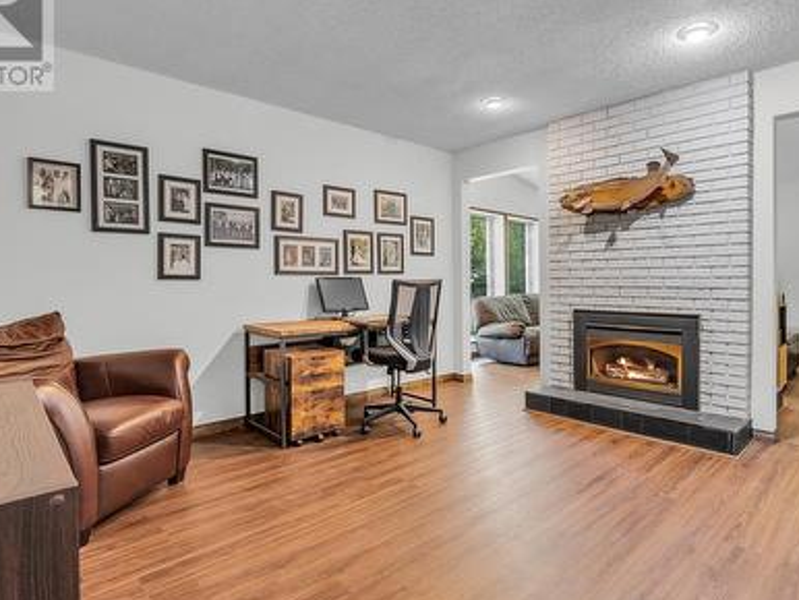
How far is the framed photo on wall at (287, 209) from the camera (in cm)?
402.3
